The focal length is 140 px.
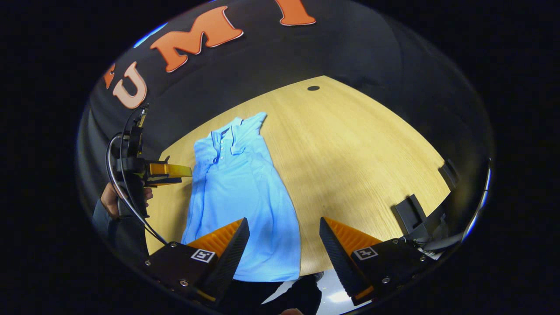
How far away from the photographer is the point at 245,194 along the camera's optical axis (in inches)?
11.51

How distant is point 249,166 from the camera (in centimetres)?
34.0

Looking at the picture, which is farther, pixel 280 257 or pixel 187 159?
pixel 187 159

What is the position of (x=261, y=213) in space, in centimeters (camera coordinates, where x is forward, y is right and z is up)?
(24.8, -3.6, -11.4)

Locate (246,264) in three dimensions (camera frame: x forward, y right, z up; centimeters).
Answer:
(18.6, -6.4, -21.6)

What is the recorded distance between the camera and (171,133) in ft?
1.986

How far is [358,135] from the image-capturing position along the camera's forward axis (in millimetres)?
290

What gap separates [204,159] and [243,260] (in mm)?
348

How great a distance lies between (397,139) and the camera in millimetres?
240

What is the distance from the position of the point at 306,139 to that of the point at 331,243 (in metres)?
0.278

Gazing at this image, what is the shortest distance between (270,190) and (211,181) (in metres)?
0.184

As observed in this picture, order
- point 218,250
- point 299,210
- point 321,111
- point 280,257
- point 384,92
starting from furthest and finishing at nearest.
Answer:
point 384,92 > point 321,111 > point 299,210 > point 280,257 > point 218,250

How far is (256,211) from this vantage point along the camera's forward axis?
25.8cm

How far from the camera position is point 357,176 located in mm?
236

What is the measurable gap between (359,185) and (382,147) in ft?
0.386

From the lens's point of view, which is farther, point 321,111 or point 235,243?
point 321,111

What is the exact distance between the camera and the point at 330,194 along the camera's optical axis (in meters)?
0.235

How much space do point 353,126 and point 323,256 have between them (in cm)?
32.9

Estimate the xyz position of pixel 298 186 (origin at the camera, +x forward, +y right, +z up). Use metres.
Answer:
(0.267, 0.035, -0.056)

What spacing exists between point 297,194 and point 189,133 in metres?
0.724

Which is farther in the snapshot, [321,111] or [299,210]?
[321,111]

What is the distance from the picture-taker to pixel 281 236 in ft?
0.677

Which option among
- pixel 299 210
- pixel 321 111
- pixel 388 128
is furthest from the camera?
pixel 321 111
